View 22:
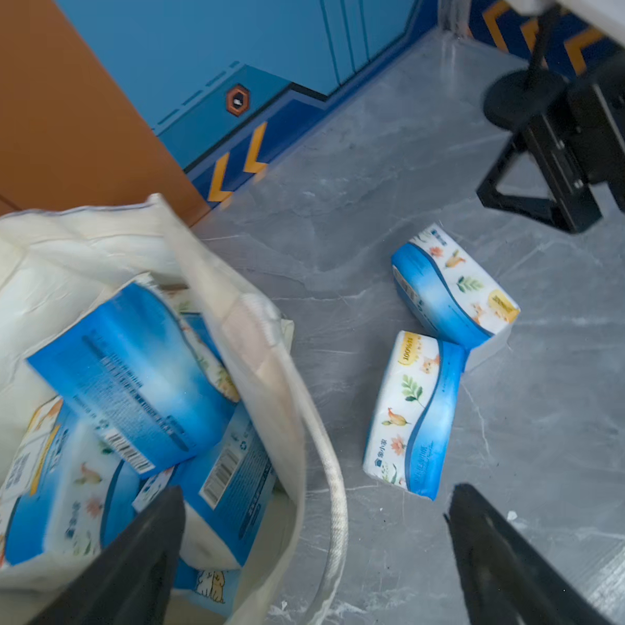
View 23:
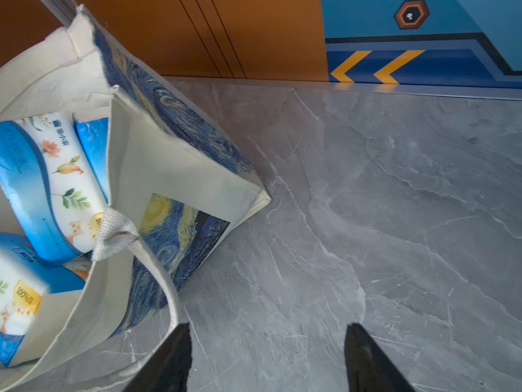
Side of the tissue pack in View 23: left.
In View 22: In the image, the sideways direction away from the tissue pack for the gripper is left.
